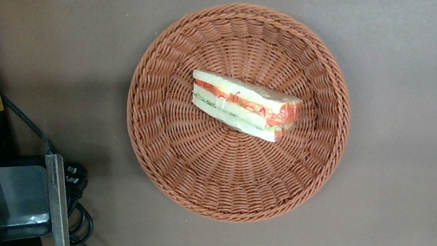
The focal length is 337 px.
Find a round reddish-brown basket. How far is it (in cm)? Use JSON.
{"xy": [233, 186], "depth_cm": 52.6}
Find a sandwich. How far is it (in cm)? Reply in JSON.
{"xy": [246, 104], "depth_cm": 38.7}
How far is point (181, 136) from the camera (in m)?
0.494
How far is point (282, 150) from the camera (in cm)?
51.0
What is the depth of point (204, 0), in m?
0.445
